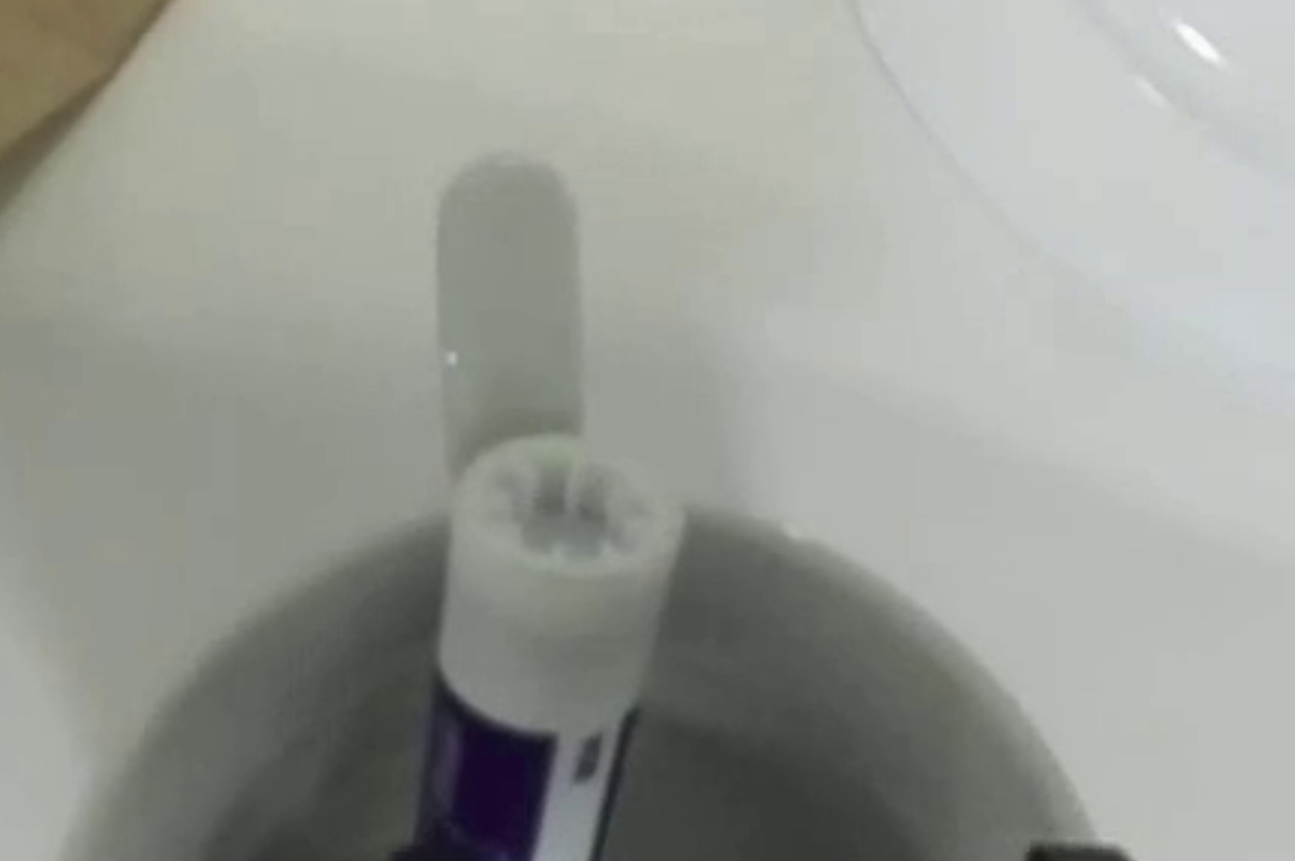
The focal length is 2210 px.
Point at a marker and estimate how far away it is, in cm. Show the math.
Pixel: (564, 525)
Opposite edges: (429, 745), (616, 792)
Apparent size = √((616 - 429)² + (792 - 745)²) = 193 px
Physical size ≈ 1.6 cm
Depth = focal length · physical size / apparent size = 2210 · 1.6 / 193 = 18.3 cm
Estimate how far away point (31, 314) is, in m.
0.29
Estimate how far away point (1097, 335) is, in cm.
29.2
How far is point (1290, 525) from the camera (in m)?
0.29
